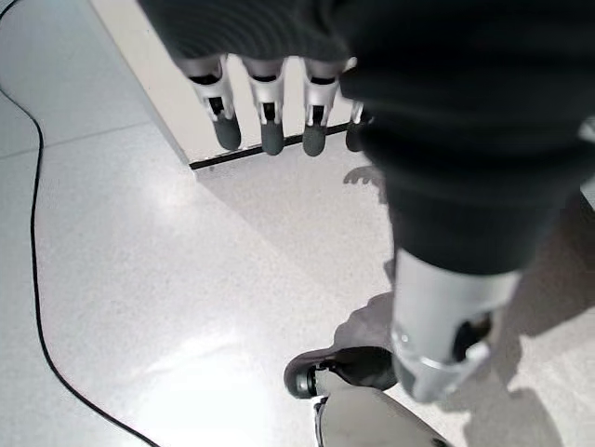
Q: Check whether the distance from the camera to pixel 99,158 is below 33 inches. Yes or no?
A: yes
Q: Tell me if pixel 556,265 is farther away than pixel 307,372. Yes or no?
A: yes
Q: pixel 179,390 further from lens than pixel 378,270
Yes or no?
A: no
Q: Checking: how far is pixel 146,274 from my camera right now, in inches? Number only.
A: 19.5
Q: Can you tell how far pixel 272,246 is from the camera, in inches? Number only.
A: 20.3
